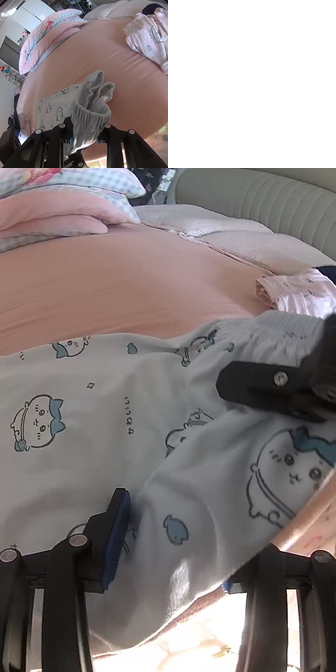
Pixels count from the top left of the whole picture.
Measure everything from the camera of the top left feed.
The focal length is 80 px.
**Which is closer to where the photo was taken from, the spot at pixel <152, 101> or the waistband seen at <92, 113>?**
The waistband seen at <92, 113>, by the look of it.

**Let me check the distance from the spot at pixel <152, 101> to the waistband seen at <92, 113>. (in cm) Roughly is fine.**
The distance is about 12 centimeters.

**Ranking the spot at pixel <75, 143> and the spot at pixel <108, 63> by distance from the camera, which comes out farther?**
The spot at pixel <108, 63> is further.

